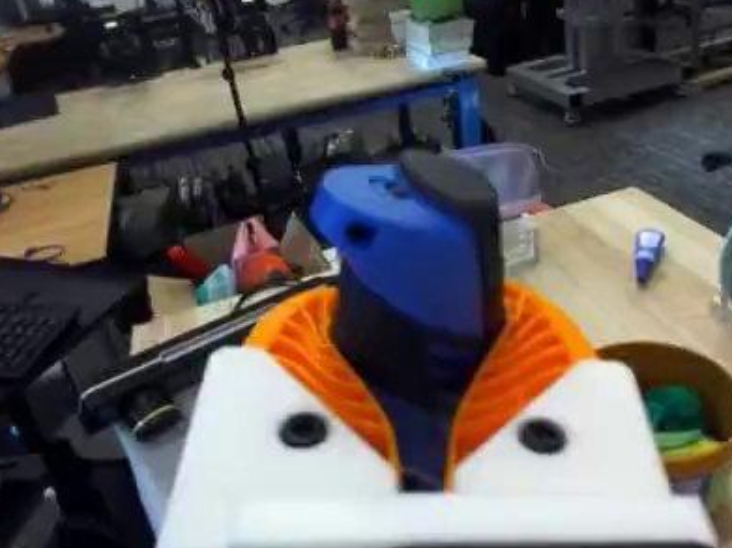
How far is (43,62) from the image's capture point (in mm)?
3244

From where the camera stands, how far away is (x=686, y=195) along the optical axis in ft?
8.872

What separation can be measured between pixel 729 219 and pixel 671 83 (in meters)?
1.510

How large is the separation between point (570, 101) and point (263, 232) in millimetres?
2926

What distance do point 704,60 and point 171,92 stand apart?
3.256 meters

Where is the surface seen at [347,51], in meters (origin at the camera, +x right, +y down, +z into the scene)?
(-0.071, -0.850, 2.581)

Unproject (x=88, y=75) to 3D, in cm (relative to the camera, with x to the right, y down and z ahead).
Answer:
(-113.2, -81.6, 284.5)

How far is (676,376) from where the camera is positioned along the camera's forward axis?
56.5cm

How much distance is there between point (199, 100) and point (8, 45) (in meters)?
2.006

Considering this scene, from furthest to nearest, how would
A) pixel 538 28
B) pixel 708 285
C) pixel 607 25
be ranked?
pixel 538 28, pixel 607 25, pixel 708 285

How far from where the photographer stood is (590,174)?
3026 millimetres

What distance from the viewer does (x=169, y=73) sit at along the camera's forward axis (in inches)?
102.52

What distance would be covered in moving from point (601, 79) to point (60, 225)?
3150mm

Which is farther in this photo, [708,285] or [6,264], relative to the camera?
[6,264]

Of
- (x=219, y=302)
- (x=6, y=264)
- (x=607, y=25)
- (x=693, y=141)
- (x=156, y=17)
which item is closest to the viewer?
(x=219, y=302)

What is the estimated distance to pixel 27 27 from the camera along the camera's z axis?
4.021 meters

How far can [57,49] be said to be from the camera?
126.33 inches

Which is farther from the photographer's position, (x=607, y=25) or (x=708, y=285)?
(x=607, y=25)

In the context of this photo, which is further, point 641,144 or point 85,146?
point 641,144

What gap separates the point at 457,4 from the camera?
2.228 m

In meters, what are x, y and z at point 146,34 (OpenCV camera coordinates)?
(-0.816, -0.898, 2.574)

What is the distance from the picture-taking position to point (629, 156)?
312.1 cm

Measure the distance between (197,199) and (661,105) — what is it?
2.602 meters
